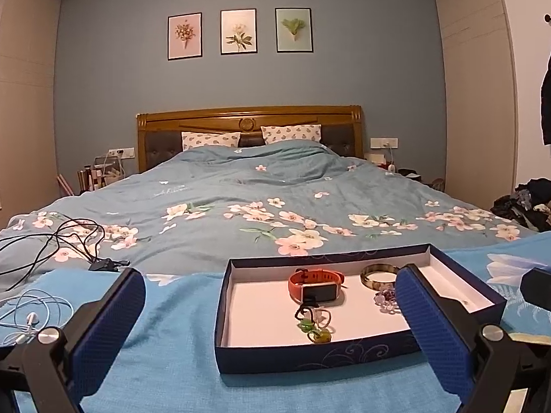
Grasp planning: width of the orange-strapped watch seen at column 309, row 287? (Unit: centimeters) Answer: approximately 6.3 centimeters
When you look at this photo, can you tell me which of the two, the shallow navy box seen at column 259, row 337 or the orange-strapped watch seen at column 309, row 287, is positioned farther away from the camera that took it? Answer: the orange-strapped watch
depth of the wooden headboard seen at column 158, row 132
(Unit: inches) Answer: approximately 92.8 inches
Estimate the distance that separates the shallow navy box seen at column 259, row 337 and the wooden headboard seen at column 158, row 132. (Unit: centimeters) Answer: approximately 231.5 centimeters
